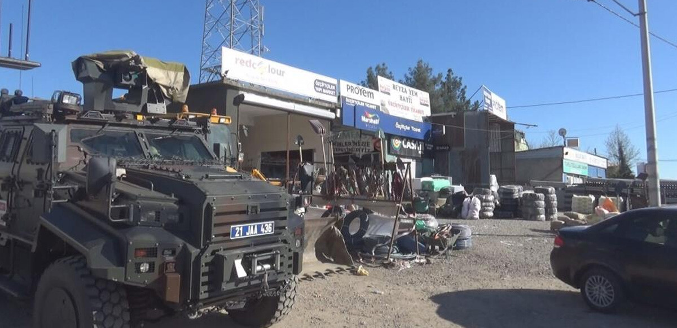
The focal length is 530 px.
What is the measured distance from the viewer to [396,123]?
28.6 m

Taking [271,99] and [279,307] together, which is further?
[271,99]

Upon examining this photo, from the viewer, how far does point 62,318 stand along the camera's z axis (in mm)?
4684

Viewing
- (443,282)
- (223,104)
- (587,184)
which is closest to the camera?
(443,282)

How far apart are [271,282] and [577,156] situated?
39.6 meters

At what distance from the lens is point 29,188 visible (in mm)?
5836

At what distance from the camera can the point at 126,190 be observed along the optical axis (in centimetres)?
470

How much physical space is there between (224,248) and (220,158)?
2464 millimetres

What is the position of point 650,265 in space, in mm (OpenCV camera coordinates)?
(3893, 1268, 6586)

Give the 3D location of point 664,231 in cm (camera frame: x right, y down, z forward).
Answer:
(418, 87, 675)

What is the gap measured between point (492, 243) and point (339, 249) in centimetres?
554

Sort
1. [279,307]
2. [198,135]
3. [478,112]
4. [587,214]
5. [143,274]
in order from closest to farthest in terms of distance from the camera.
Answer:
[143,274], [279,307], [198,135], [587,214], [478,112]

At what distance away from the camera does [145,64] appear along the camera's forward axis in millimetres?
7309

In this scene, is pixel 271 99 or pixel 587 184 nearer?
pixel 271 99

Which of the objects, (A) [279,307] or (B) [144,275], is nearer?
(B) [144,275]

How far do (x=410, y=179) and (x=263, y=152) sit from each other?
48.4ft

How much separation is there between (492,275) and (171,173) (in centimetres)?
658

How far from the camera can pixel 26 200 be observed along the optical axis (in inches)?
232

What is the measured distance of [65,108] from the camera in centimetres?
586

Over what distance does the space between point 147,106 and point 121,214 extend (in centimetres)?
260

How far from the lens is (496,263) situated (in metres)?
10.8

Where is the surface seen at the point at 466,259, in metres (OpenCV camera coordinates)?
(2.70, 2.00, 11.08)

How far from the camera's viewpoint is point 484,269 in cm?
1020
